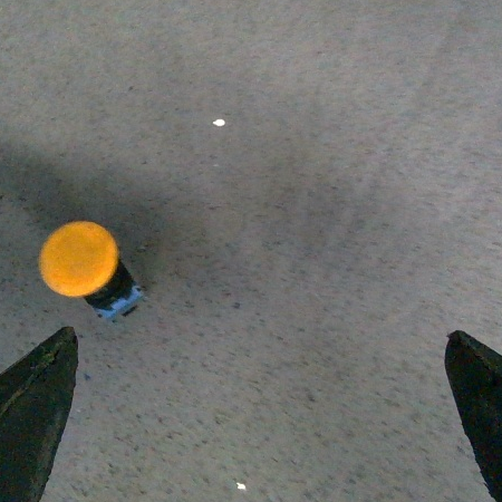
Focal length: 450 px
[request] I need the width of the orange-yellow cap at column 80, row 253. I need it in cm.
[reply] Around 4 cm across.
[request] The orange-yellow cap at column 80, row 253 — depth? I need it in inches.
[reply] The orange-yellow cap at column 80, row 253 sits about 8 in away.
